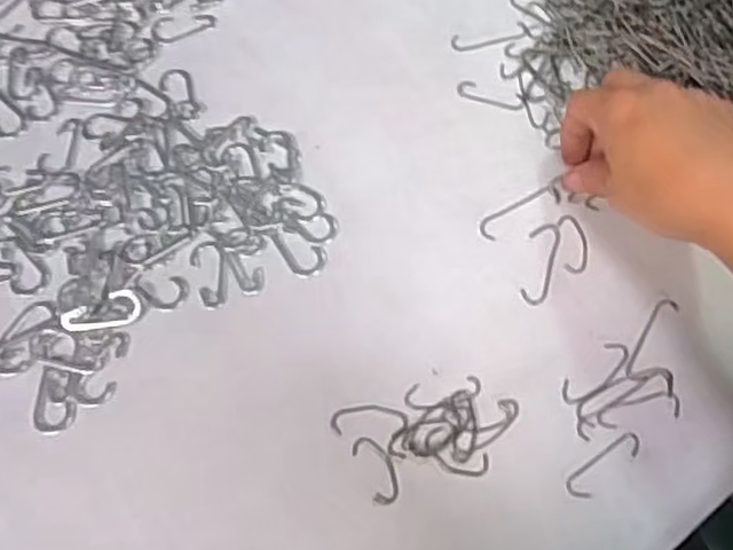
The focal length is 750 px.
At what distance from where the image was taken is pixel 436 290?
15.29 inches

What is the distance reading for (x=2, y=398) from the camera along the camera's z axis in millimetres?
397

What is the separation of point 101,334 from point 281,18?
204 millimetres

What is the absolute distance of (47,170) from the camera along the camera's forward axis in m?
0.436

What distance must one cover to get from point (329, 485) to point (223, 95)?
8.76 inches

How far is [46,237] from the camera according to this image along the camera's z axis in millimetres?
423

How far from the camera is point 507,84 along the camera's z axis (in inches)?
16.65

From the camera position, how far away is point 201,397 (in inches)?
15.24

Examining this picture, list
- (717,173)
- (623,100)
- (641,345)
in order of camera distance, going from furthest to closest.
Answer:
(641,345)
(623,100)
(717,173)

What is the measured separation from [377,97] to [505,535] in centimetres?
24.1

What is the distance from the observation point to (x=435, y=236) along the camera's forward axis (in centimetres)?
39.8

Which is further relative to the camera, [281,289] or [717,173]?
[281,289]

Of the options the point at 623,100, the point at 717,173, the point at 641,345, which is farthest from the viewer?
the point at 641,345

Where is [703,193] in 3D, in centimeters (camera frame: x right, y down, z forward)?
(13.8, -3.3, 29.0)

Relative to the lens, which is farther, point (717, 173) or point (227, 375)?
point (227, 375)

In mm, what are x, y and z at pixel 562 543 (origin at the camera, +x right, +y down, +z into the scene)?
(89, 121, 339)

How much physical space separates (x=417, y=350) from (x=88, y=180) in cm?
20.0

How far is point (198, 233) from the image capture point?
1.359ft

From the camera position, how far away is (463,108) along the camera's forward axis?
1.382 feet

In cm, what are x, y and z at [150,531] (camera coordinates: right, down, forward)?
(-9.4, 11.3, 36.7)

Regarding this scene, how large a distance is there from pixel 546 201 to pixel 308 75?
0.512ft

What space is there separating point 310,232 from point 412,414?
110 mm

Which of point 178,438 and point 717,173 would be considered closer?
point 717,173
